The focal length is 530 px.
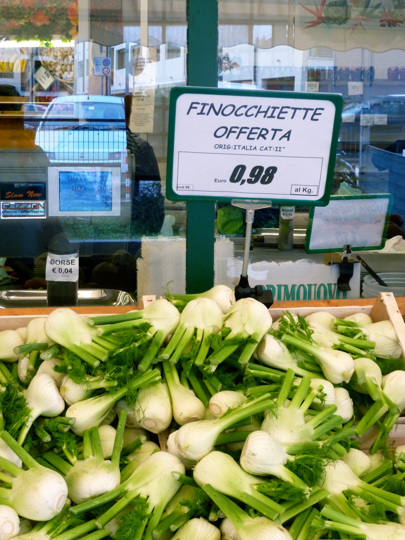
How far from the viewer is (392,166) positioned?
377cm

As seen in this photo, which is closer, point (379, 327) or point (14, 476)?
point (14, 476)

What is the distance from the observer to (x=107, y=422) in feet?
3.87

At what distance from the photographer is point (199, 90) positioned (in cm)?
135

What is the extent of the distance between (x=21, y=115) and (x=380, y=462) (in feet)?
8.74

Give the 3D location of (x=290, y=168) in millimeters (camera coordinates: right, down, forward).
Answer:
(236, -272, 1437)

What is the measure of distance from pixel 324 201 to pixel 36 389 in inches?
35.0

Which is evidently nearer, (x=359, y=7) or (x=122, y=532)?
(x=122, y=532)

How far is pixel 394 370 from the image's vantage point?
1387 mm

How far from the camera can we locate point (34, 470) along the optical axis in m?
0.94

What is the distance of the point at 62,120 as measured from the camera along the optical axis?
306cm

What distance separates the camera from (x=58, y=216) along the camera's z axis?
2932mm

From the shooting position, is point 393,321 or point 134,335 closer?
point 134,335

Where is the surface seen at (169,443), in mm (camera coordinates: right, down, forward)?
(-68, 355, 1093)

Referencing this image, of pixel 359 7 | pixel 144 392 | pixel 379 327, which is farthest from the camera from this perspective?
pixel 359 7

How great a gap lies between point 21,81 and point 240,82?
138 centimetres

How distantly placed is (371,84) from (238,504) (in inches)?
136

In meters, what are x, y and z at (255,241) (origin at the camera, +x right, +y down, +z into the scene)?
(0.30, -0.16, 3.05)

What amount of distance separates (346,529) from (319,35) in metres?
3.22

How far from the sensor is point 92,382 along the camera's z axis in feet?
3.69

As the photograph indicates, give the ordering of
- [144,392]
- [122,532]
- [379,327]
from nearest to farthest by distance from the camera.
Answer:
[122,532] → [144,392] → [379,327]

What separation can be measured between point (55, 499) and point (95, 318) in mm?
432

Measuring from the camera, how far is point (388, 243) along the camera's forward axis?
313 cm
